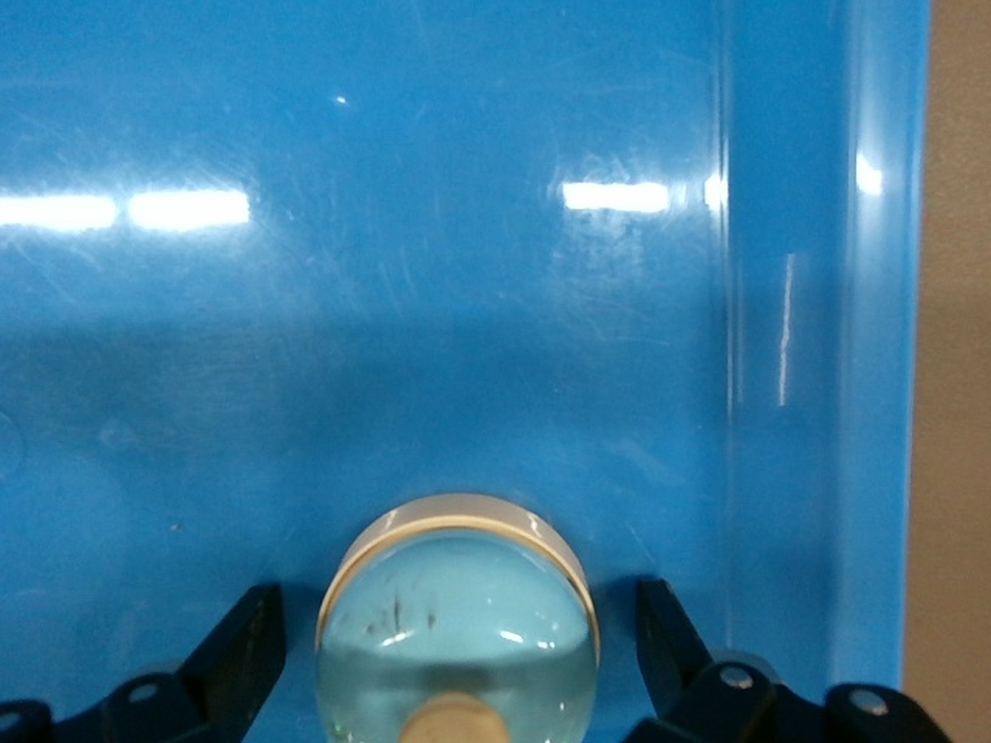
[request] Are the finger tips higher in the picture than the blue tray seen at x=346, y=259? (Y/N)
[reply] N
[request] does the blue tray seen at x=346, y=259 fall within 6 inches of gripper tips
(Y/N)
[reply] Y
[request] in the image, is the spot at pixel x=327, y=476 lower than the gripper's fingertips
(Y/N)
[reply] N
